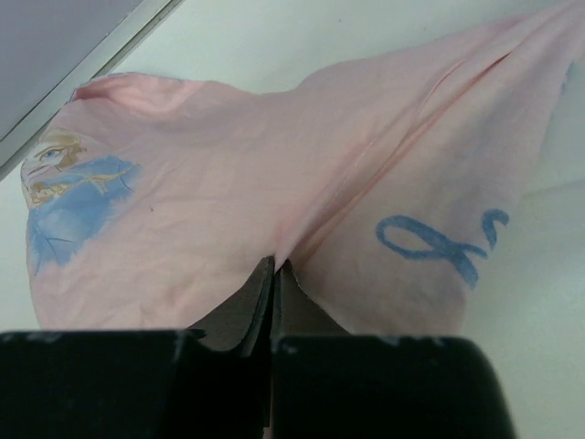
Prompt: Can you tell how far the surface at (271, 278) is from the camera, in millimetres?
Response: 116

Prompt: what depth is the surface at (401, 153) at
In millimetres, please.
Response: 198

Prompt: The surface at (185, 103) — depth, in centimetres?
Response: 29.1

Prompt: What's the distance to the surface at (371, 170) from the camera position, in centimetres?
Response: 20.0

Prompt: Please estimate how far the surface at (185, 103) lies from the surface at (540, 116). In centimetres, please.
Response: 24.6

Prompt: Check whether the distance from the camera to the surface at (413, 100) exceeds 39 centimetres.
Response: no

